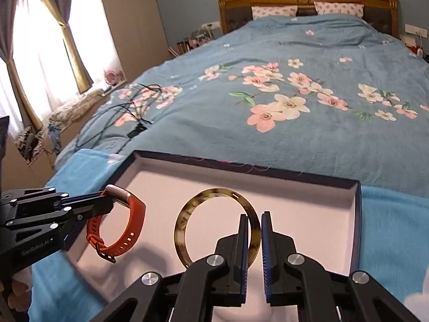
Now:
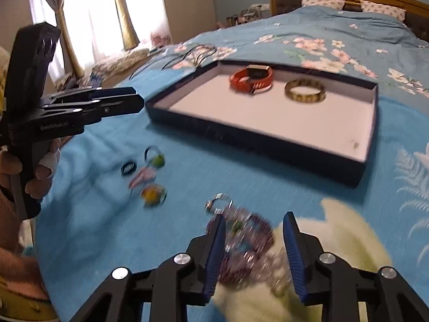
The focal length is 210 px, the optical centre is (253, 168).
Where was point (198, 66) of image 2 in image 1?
[140, 121]
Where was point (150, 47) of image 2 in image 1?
[104, 86]
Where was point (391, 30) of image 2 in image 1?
[351, 30]
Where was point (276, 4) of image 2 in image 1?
[226, 20]
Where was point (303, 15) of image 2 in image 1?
[254, 29]
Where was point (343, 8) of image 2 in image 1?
[296, 14]
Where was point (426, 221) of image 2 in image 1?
out of view
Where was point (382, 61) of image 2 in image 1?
[348, 74]
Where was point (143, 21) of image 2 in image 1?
[94, 59]
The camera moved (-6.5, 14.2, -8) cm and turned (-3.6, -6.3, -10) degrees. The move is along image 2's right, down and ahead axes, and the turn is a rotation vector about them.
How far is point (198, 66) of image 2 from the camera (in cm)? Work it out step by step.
In image 1: (140, 121)
Lens distortion: too large to triangulate
Depth ≈ 77.0 cm
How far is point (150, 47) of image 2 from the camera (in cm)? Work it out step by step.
In image 1: (104, 86)
Lens distortion: too large to triangulate
Depth ≈ 201.3 cm
